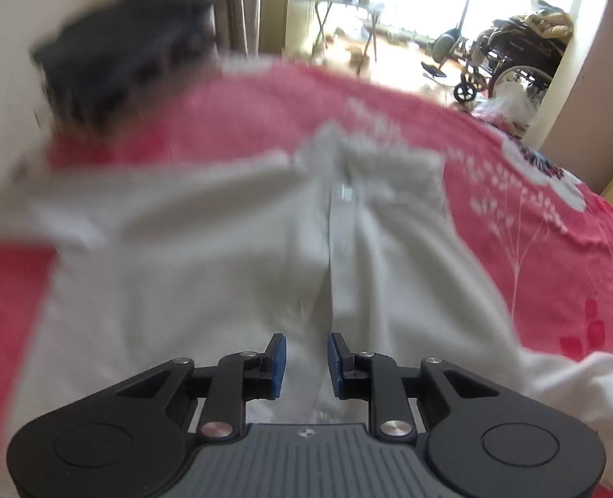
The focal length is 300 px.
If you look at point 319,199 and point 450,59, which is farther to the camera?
point 450,59

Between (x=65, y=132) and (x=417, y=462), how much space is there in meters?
0.535

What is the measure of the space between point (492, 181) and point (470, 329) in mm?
248

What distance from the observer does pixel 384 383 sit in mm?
75

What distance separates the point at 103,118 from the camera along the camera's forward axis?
0.306 meters

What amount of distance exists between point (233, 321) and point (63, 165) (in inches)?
13.40

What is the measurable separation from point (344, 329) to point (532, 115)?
1.688 m

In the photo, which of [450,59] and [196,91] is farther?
[450,59]

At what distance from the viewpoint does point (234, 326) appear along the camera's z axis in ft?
0.706

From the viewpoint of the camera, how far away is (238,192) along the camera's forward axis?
0.275m

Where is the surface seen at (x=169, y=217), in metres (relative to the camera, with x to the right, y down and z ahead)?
(-0.122, -0.030, 0.256)

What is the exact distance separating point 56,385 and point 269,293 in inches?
7.70

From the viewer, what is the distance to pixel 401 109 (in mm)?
427

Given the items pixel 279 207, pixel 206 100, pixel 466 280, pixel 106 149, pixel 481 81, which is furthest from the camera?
pixel 481 81

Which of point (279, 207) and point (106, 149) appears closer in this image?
point (279, 207)

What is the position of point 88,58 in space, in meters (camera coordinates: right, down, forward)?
(-0.239, -0.217, 0.225)

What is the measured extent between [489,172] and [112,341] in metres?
0.475

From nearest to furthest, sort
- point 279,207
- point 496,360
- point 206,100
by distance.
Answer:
point 496,360 → point 279,207 → point 206,100

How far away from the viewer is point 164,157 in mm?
329

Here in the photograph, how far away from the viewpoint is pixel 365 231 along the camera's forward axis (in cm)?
26.7

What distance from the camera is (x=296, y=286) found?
0.234 m

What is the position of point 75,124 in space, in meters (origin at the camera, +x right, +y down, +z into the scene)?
(-0.320, -0.181, 0.313)

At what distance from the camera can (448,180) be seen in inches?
13.47
